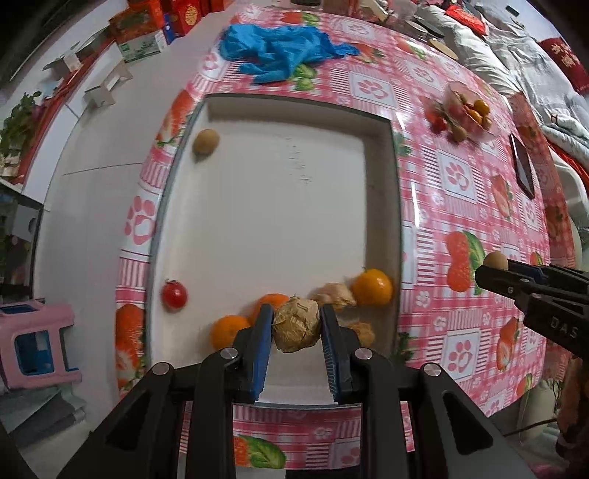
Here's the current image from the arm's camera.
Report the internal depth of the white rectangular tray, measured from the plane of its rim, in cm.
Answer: roughly 3 cm
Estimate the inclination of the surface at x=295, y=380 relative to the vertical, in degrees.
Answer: roughly 90°
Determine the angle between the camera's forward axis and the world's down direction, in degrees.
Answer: roughly 13°
